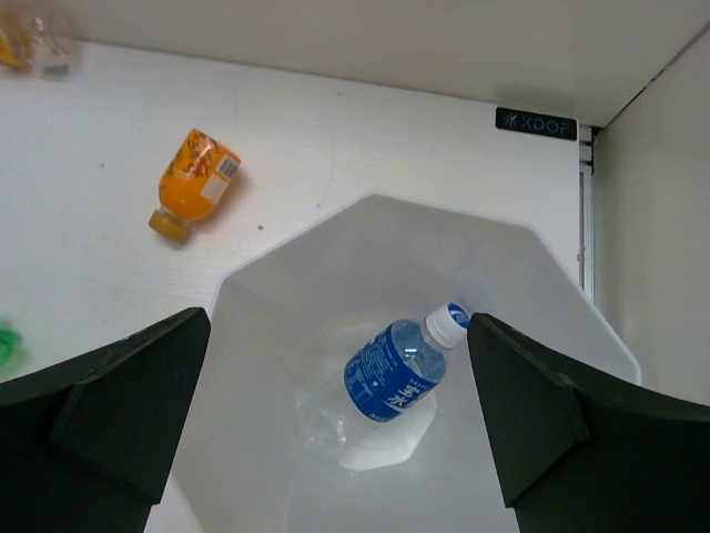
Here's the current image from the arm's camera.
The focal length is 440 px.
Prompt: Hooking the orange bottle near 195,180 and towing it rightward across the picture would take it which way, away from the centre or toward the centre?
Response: toward the centre

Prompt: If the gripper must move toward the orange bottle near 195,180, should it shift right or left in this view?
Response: left

